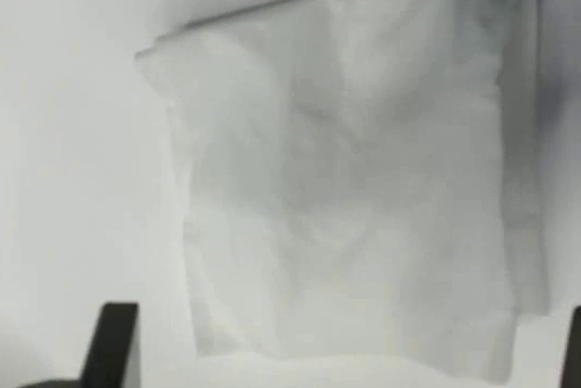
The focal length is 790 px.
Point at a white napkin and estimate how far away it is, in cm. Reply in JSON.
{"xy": [348, 93], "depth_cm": 22.7}
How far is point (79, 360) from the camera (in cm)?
29.8
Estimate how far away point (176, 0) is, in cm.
23.8
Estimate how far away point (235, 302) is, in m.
0.26
